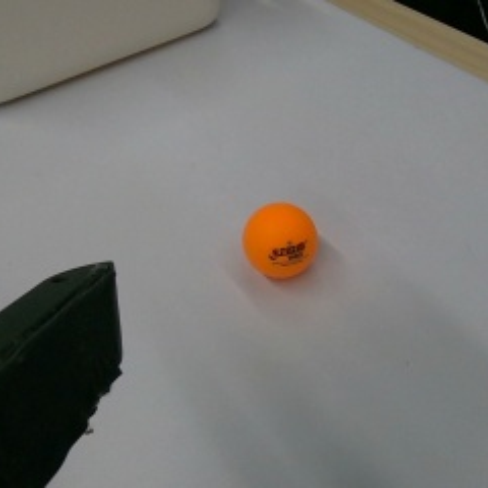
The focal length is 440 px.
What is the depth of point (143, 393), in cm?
20.4
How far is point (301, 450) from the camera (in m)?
0.19
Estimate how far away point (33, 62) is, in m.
0.33
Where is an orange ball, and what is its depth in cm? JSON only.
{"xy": [279, 232], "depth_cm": 21.9}
